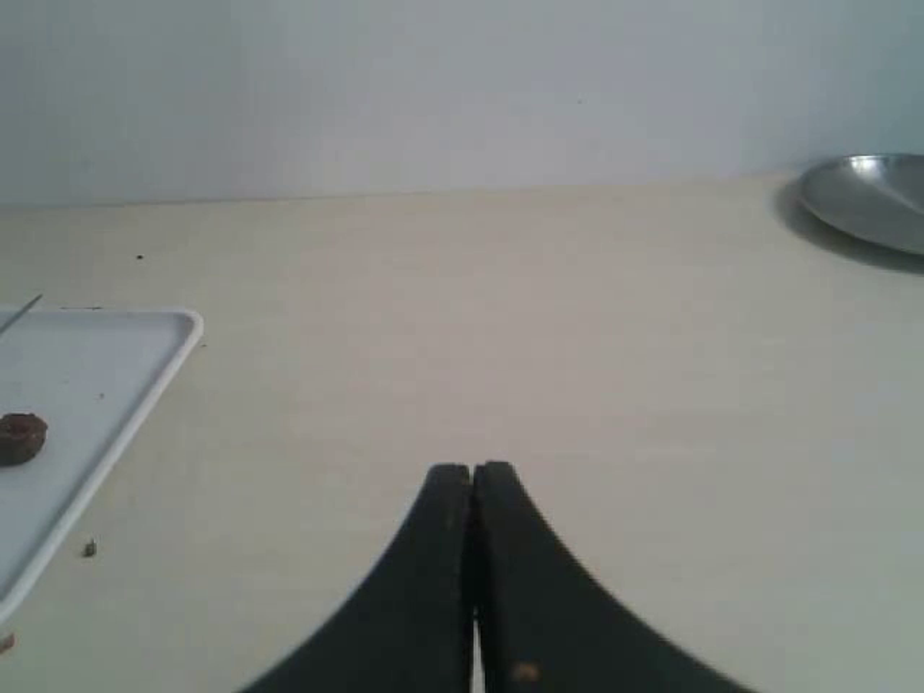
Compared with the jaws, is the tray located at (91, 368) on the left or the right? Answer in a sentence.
With the gripper as reference, the tray located at (91, 368) sits to the left.
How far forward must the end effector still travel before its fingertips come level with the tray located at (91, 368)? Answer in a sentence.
Looking down the gripper's axis, the fingertips are behind the tray located at (91, 368) by 326 millimeters.
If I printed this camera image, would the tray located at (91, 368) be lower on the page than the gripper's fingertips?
No.
